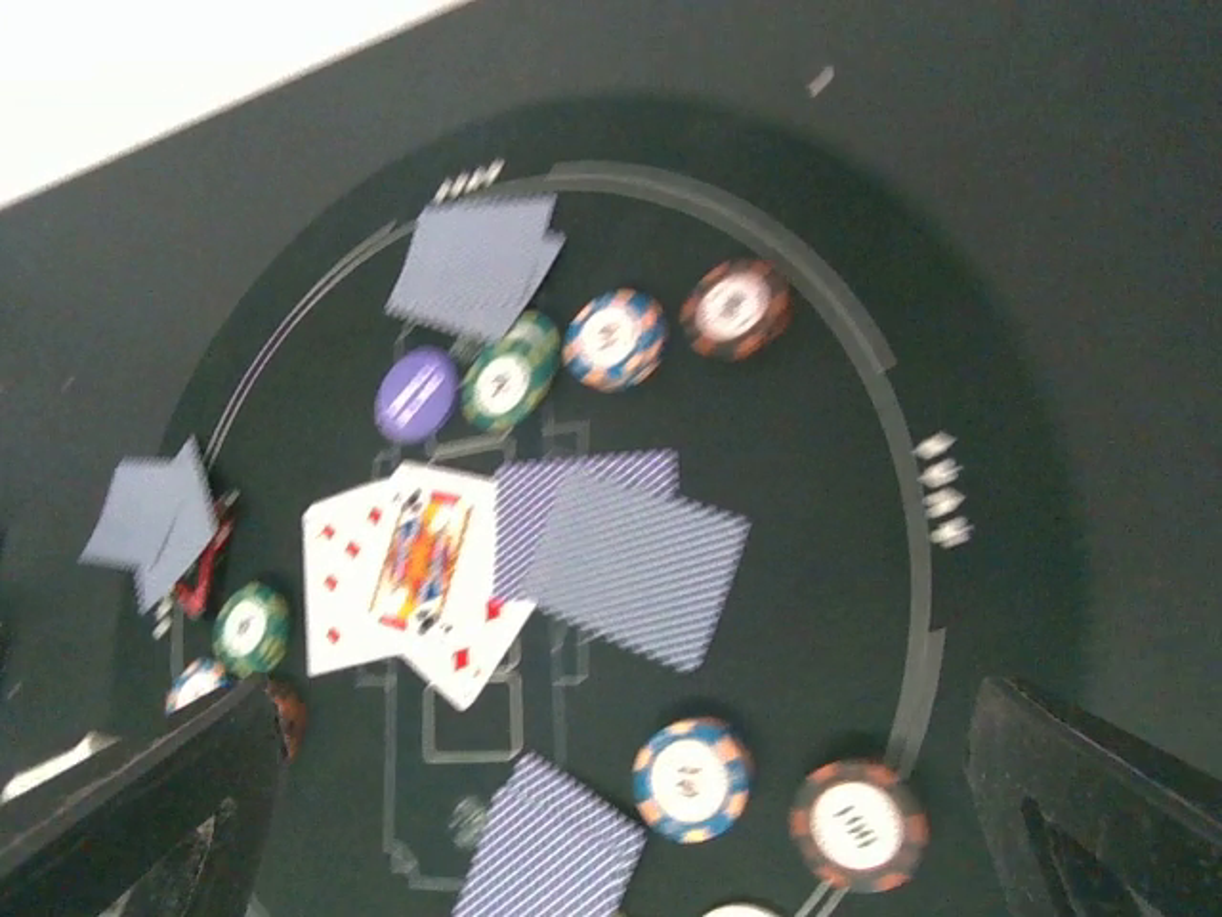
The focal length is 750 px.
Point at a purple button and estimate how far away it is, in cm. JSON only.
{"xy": [417, 392], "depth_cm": 37.6}
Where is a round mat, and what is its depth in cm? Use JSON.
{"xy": [802, 480], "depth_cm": 29.1}
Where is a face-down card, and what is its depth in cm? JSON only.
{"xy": [554, 841], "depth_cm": 29.3}
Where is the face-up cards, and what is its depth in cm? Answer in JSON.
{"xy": [411, 574], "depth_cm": 35.1}
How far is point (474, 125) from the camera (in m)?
0.41
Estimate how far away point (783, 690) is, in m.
0.28
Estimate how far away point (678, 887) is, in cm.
27.2
